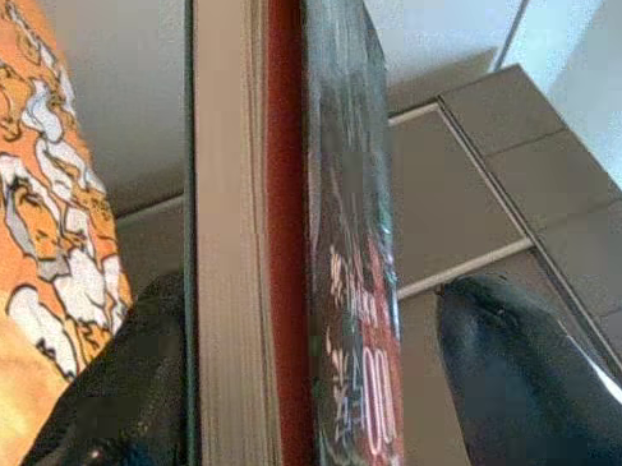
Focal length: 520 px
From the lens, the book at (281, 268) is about 3.3 inches away.
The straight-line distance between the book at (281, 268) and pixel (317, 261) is 0.4 inches.
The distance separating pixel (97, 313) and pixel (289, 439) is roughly 30.8 inches.
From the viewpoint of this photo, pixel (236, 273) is 3.1 inches away.
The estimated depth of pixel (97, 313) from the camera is 30.7 inches.
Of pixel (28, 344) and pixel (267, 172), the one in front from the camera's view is pixel (267, 172).
